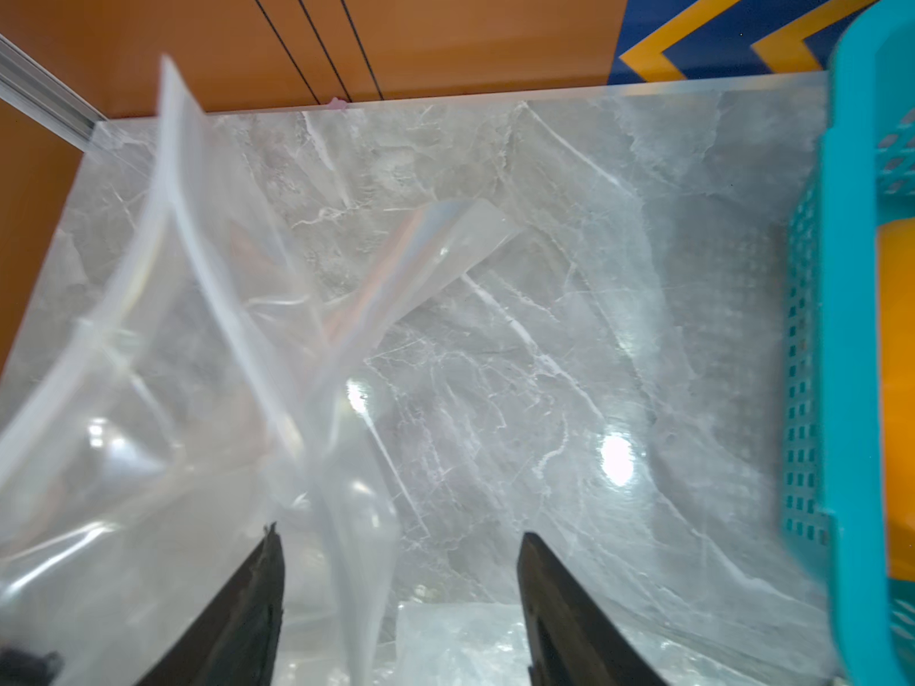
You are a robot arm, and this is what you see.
lateral gap from the gripper to the teal basket at x=838, y=522: right 0.143 m
remaining TCP advance to the teal basket at x=838, y=522: 0.026 m
